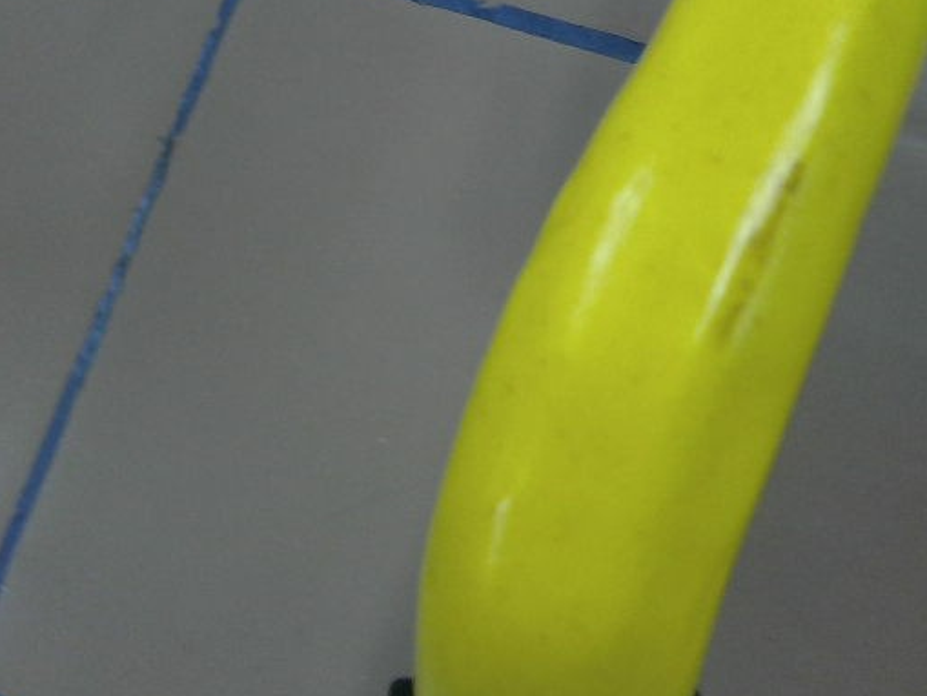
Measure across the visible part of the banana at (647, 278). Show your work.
True span ≈ 4.2 cm
Opposite edges: (537, 238), (816, 339)
Span in pixels = √((816 - 537)² + (339 - 238)²) = 297 px
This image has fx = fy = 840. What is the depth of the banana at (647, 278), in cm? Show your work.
Depth = focal length × true span / span in pixels = 840 × 4.2 / 297 = 11.9 cm
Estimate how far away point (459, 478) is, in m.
0.120
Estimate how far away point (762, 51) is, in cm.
11.9
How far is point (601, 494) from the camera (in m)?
0.109
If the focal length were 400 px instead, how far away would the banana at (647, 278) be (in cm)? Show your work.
Depth = focal length × true span / span in pixels = 400 × 4.2 / 297 = 5.7 cm
